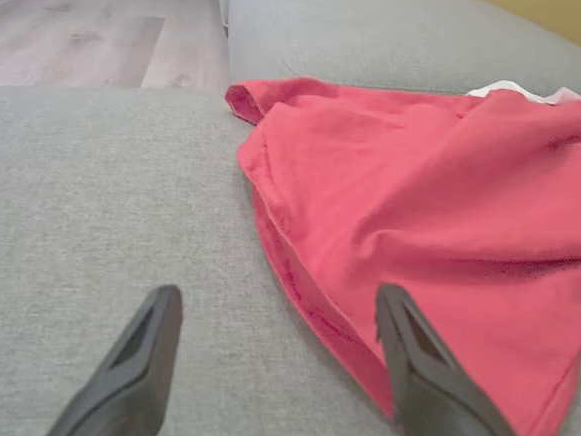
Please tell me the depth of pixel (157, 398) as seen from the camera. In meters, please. About 0.082 m
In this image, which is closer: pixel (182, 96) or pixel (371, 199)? Pixel (371, 199)
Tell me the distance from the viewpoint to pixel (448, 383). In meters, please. About 0.076 m
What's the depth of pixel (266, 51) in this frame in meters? About 0.726 m
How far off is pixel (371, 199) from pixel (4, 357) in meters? About 0.159 m
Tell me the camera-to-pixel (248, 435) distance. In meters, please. About 0.143 m
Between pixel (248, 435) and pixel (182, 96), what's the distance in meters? About 0.293 m
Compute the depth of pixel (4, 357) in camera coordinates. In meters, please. About 0.155 m
